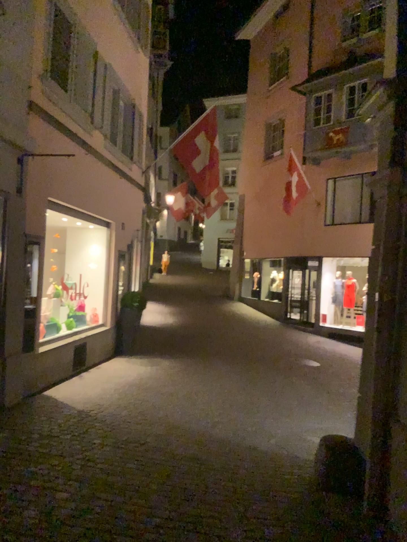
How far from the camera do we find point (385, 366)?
3381 millimetres

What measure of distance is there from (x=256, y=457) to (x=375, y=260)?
2.28 meters

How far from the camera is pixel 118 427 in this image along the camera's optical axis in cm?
485

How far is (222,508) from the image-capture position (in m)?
3.41

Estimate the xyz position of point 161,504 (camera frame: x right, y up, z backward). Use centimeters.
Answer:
(-31, -177, -337)

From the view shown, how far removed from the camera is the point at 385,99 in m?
3.79

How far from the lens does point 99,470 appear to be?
12.4ft

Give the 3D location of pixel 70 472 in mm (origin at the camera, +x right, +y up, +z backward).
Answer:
(-1070, -1672, -3666)

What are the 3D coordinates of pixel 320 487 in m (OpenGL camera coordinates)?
(0.96, -1.82, -3.72)

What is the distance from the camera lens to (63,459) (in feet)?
12.8

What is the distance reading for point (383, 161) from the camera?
3855 mm

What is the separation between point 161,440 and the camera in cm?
466

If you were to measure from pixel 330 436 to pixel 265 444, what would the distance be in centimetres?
102

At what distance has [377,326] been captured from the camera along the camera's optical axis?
350 cm
